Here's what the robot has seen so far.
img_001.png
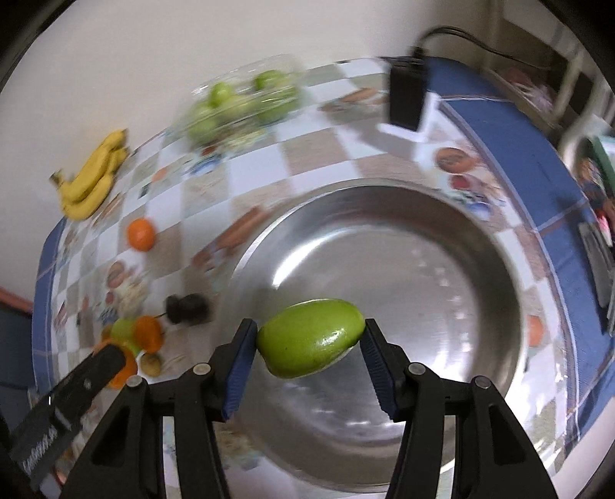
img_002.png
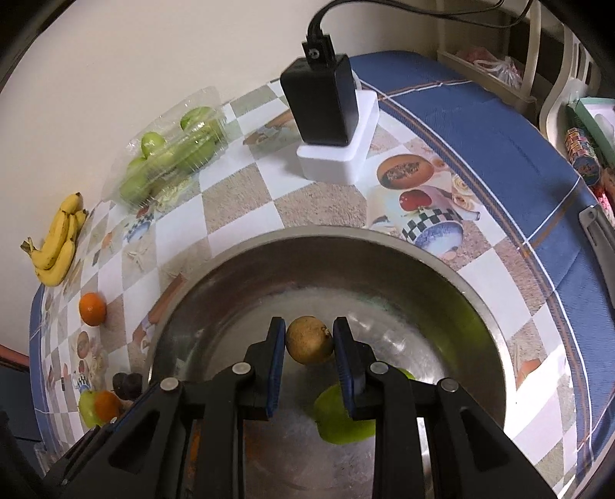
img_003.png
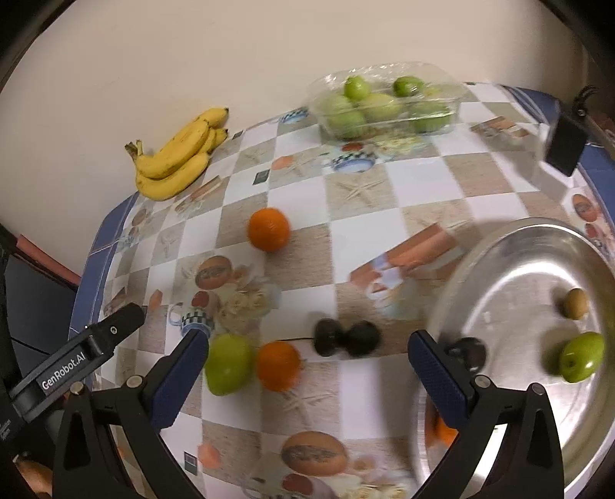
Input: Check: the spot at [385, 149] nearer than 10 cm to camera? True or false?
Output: False.
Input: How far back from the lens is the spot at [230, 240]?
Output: 25.4 cm.
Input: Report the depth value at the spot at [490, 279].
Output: 13.4 cm.
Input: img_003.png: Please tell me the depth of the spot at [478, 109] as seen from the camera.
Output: 21.5 cm.
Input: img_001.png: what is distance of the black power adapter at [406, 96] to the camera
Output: 15.4 cm.
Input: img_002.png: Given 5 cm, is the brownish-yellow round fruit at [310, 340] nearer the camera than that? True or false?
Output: False.
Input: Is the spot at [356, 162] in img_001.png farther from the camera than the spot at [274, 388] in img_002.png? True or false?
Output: True.
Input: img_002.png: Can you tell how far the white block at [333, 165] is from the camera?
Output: 16.8 cm.
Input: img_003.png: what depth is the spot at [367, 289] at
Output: 17.9 cm.
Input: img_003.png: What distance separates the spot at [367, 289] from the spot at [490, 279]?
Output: 9.9 cm.
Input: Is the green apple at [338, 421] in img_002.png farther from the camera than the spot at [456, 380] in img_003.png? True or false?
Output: True.
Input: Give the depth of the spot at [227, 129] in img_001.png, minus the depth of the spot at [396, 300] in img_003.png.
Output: 9.6 cm.
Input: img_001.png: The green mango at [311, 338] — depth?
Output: 10.1 cm.
